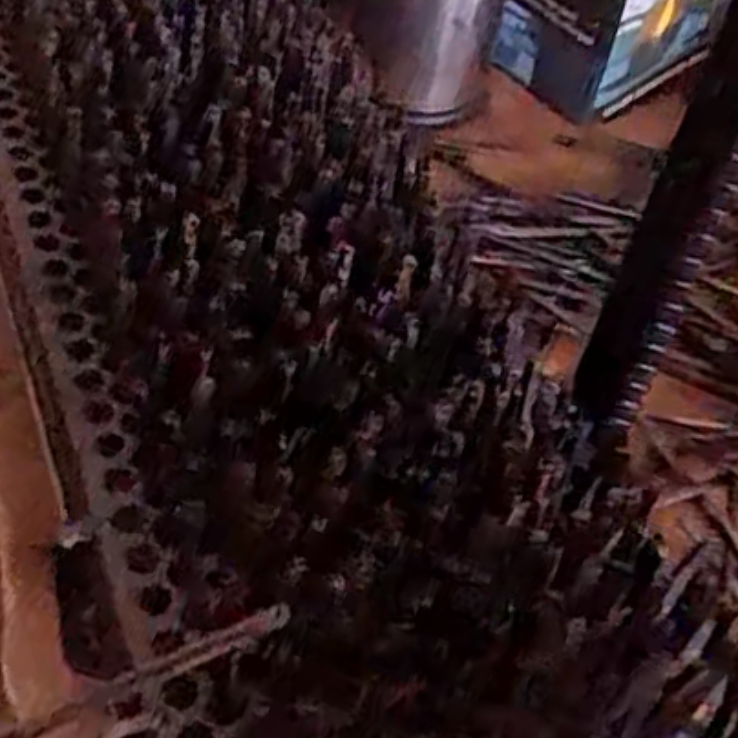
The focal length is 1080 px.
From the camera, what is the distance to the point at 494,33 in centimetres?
56.4

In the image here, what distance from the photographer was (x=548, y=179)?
53.5cm

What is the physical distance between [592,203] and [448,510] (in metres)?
0.29

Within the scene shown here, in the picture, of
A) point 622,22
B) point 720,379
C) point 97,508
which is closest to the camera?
point 97,508

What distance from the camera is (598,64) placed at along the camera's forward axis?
0.54m

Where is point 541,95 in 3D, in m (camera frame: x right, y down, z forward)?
(0.092, -0.147, 0.572)

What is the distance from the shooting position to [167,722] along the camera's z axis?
9.82 inches

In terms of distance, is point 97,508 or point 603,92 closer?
point 97,508

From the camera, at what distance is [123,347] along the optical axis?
31.4cm

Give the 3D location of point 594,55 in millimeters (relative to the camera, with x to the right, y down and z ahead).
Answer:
(113, -158, 537)

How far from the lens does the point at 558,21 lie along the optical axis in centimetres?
53.4

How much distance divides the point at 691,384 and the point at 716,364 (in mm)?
15

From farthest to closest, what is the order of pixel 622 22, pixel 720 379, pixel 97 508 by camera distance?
pixel 622 22
pixel 720 379
pixel 97 508

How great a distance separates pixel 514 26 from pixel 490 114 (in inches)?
1.88

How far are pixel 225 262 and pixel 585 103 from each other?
0.32 meters

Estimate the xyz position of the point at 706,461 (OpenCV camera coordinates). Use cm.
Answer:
(12.7, 3.3, 42.1)

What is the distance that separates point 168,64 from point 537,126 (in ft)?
0.85

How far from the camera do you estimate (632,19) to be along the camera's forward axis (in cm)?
51.3

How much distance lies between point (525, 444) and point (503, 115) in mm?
326

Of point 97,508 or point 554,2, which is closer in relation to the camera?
point 97,508

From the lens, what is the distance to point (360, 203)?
0.32 metres

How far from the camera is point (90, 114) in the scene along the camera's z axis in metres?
0.34
